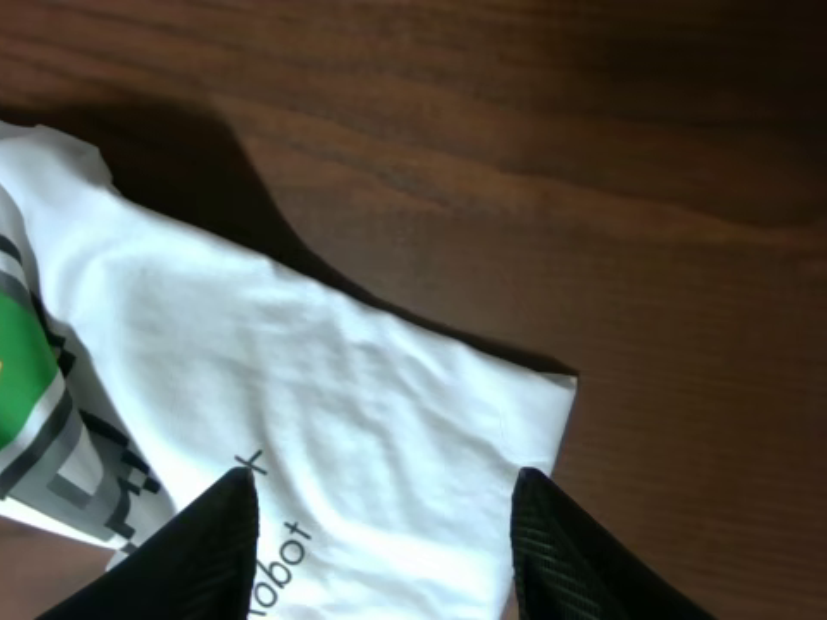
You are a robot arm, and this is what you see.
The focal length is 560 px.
The distance from the gripper fingertips to the cloth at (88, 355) is what? (in centimeters)
The cloth lies roughly 18.5 centimeters from the fingertips.

